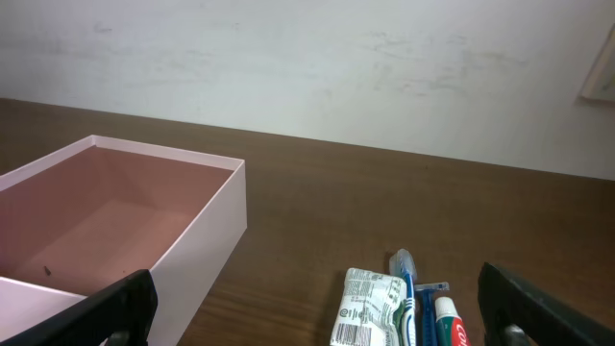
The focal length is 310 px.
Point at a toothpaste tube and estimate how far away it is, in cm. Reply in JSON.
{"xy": [449, 323], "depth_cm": 25.6}
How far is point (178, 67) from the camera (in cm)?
61.6
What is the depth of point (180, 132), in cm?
62.0
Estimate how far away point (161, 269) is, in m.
0.207
